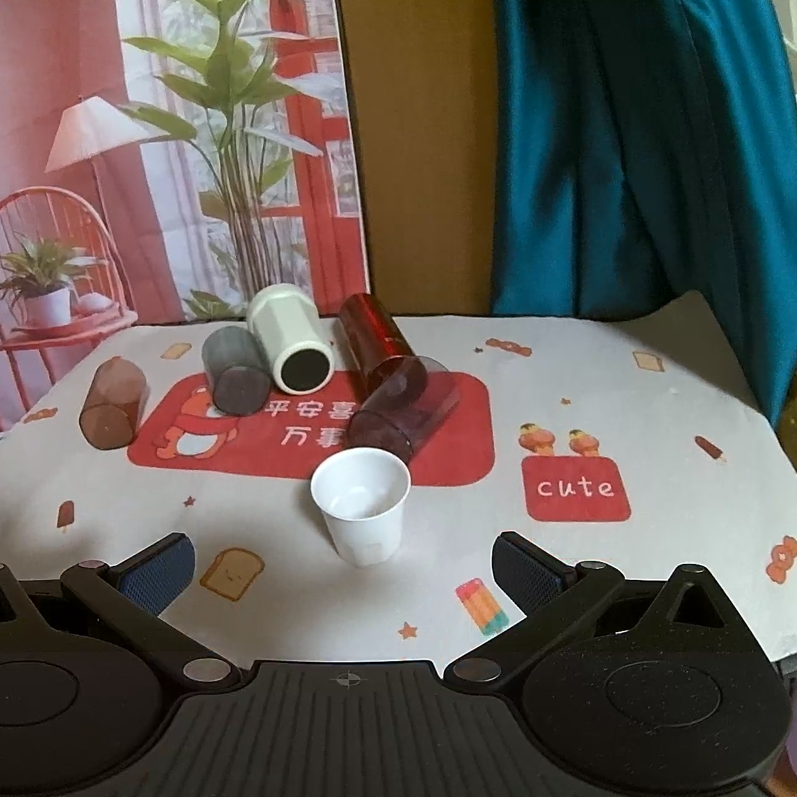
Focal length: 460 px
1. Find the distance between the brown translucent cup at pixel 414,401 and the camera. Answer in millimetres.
about 378 mm
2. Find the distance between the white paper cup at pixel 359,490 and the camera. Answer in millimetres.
about 325 mm
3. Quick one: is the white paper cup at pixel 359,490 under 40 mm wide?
no
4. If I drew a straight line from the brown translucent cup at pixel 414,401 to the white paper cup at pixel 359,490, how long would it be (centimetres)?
about 9.7 cm
